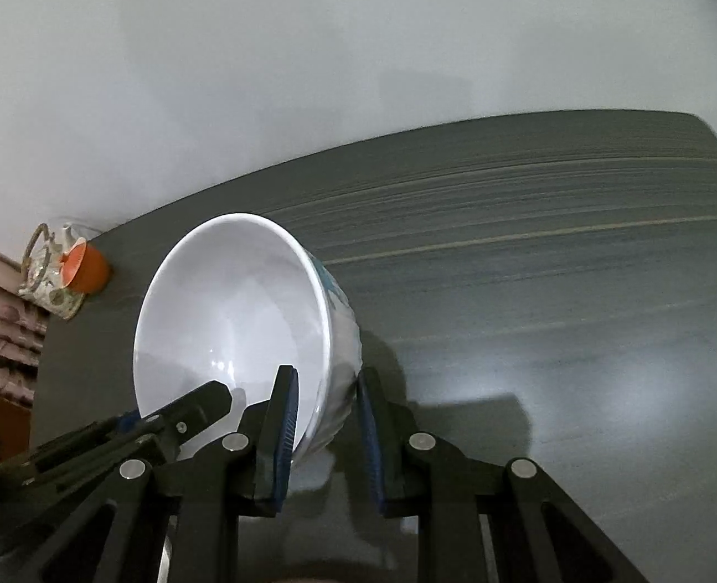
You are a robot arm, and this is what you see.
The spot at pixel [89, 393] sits 0.385 meters from the camera.
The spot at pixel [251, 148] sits 0.401 meters from the camera.
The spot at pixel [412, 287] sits 0.291 meters from the camera.
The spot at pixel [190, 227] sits 0.423 meters from the camera.
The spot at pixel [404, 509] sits 0.064 meters from the camera.
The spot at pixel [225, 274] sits 0.165 meters from the camera.
